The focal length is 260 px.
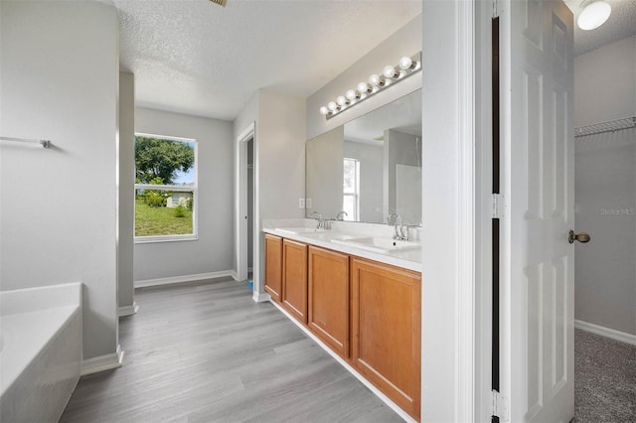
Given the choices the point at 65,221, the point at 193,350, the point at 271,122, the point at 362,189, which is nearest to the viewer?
the point at 65,221

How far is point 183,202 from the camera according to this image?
4.00 metres

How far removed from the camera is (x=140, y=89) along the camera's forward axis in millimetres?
3123

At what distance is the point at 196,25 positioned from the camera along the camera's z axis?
2.02 metres

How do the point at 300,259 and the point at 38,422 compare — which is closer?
the point at 38,422

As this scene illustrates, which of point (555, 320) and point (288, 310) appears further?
point (288, 310)

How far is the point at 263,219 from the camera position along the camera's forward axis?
313 cm

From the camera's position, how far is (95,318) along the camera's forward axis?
1806 mm

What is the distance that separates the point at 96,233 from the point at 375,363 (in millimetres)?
1993

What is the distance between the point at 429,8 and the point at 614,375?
2501 millimetres

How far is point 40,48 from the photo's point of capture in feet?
5.48

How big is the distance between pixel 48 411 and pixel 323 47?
9.63ft

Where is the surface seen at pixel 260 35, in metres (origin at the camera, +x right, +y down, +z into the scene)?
(-0.47, -1.44, 2.15)

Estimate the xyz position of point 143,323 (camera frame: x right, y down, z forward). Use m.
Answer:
(-1.68, 1.08, 2.54)

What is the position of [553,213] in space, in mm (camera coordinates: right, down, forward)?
(1042, 11, 1165)

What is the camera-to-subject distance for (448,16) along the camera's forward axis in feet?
3.15

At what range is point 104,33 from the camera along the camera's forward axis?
181 centimetres

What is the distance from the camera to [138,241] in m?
3.63

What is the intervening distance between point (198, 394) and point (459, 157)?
1.88 meters

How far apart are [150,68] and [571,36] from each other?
328 cm

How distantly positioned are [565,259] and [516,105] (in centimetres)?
81

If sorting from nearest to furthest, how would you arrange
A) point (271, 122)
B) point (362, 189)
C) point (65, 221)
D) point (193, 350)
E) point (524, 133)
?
point (524, 133)
point (65, 221)
point (193, 350)
point (362, 189)
point (271, 122)

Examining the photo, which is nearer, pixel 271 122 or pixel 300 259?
pixel 300 259
